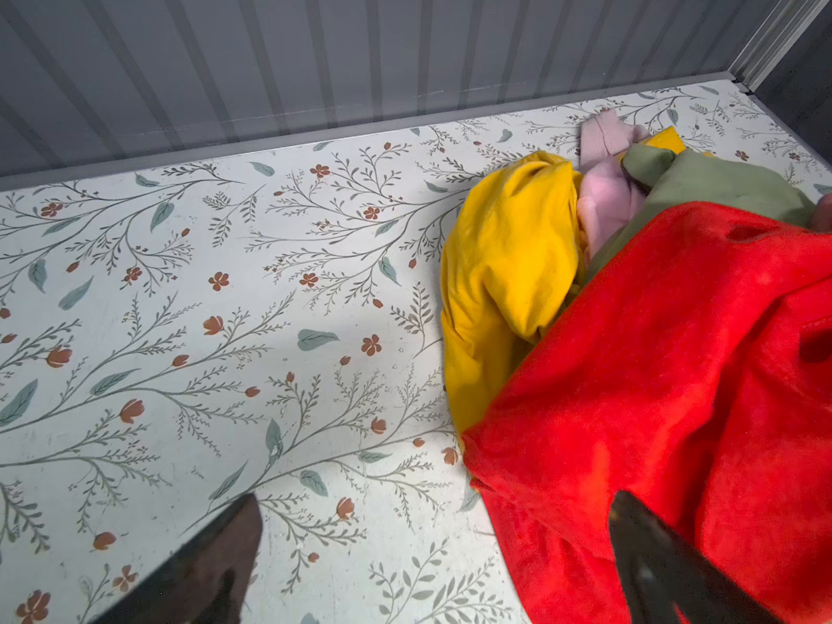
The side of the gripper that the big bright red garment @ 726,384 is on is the right.
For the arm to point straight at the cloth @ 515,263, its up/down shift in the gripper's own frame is 1.2 cm up.
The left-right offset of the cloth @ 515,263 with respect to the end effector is 5.5 cm right.
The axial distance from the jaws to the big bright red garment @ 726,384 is 7.1 cm.
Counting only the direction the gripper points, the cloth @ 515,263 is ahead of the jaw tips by 15.4 cm.
